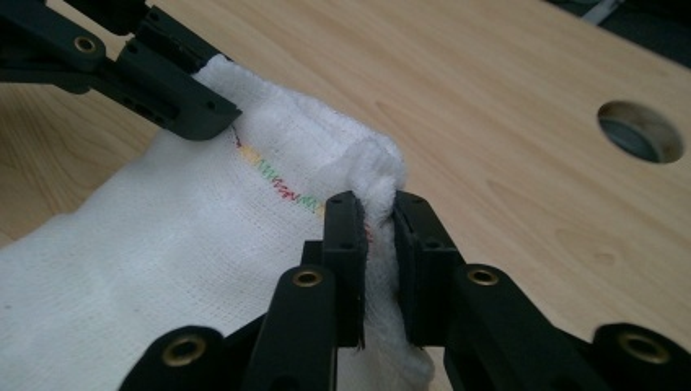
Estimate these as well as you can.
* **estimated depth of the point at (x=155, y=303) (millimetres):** 100
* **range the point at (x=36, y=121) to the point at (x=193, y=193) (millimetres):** 125
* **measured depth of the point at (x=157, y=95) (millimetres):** 115
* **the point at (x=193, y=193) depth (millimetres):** 125
